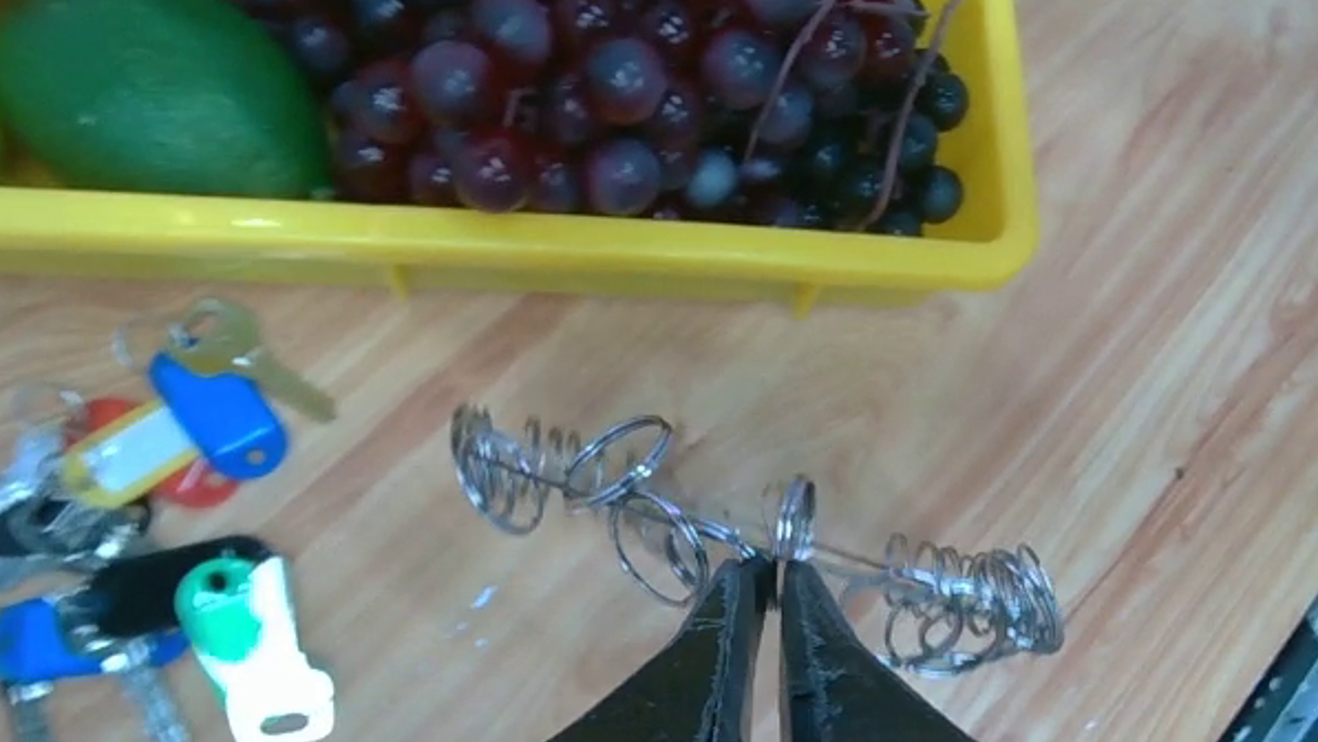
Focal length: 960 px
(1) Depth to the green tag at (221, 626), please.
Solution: ~260 millimeters
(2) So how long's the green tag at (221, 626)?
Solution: ~28 millimeters
